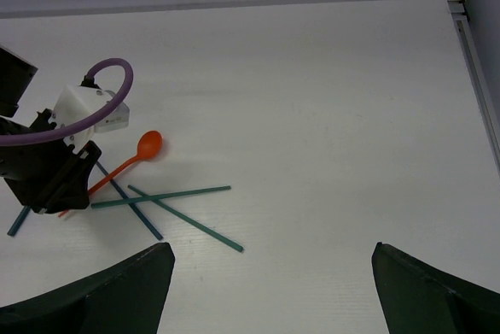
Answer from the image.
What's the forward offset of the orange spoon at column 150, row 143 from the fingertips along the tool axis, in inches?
11.3 inches in the pointing direction.
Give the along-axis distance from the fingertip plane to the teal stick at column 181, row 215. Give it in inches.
About 7.8 inches, forward only.
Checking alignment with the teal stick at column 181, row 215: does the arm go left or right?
Should be left.
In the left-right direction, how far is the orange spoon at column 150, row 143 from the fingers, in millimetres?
About 169 millimetres left, I think.
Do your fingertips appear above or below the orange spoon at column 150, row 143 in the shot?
The fingertips appear below the orange spoon at column 150, row 143 in the shot.
